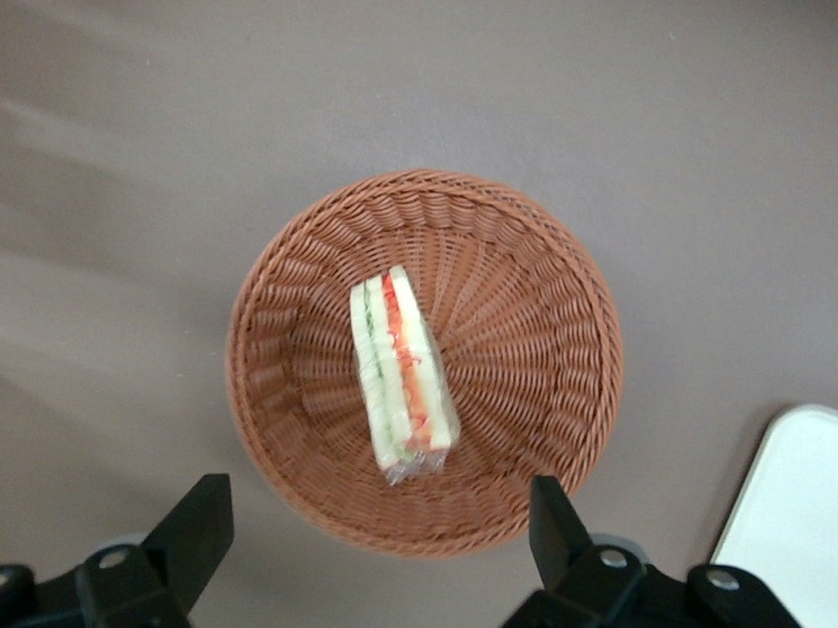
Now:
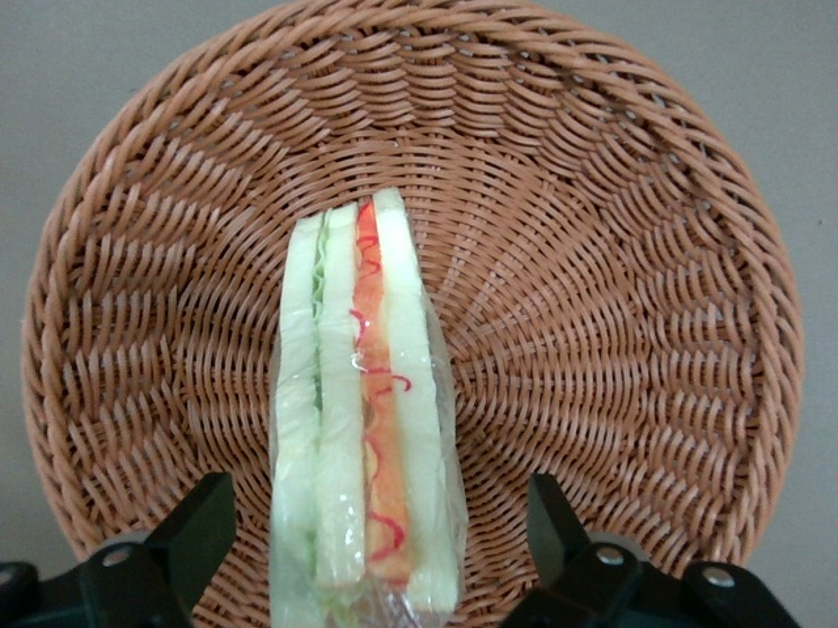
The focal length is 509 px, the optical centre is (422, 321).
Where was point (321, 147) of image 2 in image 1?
[357, 245]
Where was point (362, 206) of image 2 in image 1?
[384, 275]
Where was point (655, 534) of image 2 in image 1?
[568, 428]
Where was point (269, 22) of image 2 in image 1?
[329, 200]
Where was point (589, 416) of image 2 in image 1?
[525, 370]
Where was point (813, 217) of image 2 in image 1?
[636, 240]
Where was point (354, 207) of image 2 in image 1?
[380, 277]
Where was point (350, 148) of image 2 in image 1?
[372, 244]
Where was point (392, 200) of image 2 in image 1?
[399, 272]
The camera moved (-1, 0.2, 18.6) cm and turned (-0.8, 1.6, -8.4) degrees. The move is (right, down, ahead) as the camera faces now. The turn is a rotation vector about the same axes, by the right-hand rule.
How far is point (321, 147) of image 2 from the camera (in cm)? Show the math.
In image 1: (357, 245)
Lens distortion: small
Without the rotation = (357, 245) rotated by (0.8, -1.6, 8.4) degrees = (355, 228)
Disparity in y = 228 - 147 = 81 px
Pixels from centre = 228 - 321 = -93 px
Depth = (focal length * move down - pixels from centre * move ahead) / disparity = (509 * 0.2 - (-93) * 18.6) / 81 = (101.8 - (-1729.8)) / 81 = 1831.6 / 81 = 22.6 cm
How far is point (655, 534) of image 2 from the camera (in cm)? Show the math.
In image 1: (568, 428)
Lens distortion: small
Without the rotation = (568, 428) rotated by (0.8, -1.6, 8.4) degrees = (536, 439)
Disparity in x = 536 - 655 = -119 px
Pixels from centre = 536 - 422 = 114 px
Depth = (focal length * move right - pixels from centre * move ahead) / disparity = (509 * (-1) - 114 * 18.6) / (-119) = (-509 - 2120.4) / (-119) = -2629.4 / (-119) = 22.1 cm
